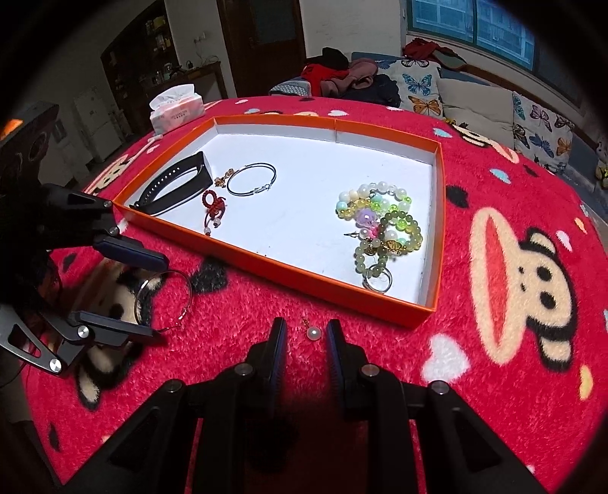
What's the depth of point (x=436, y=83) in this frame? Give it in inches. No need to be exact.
Its depth is about 40 in.
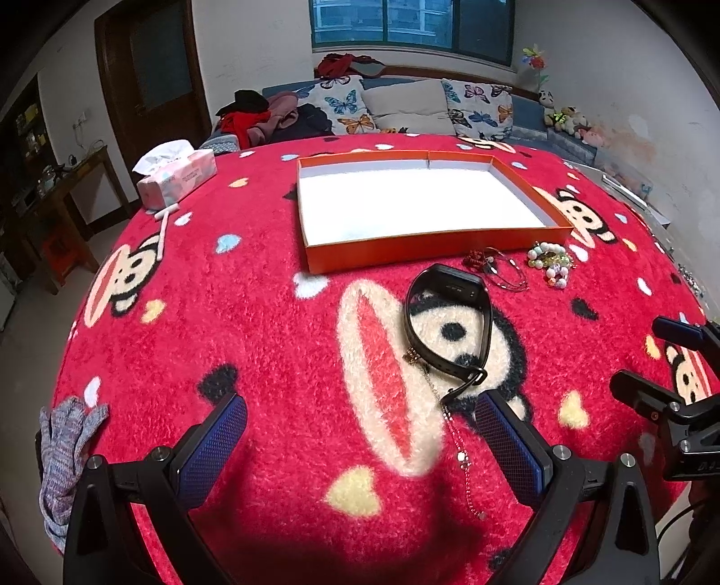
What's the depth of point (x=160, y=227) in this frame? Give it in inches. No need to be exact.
Its depth is about 12 in.
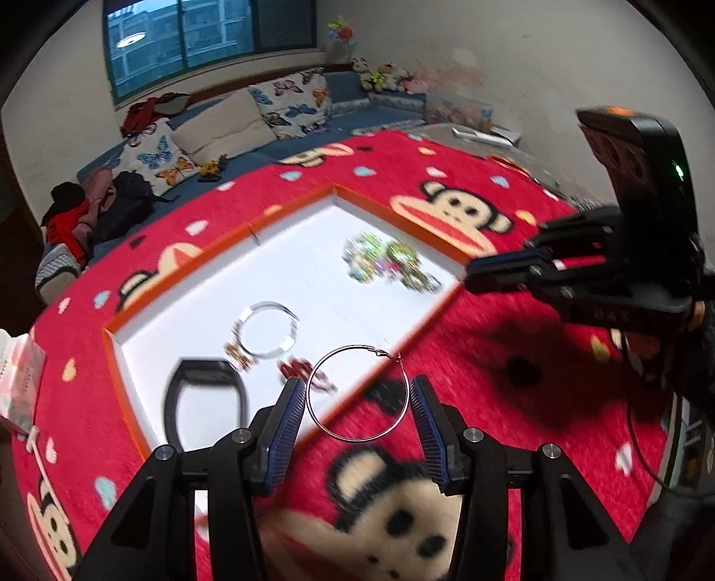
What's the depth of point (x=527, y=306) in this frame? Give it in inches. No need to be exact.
Its depth is about 9 in.
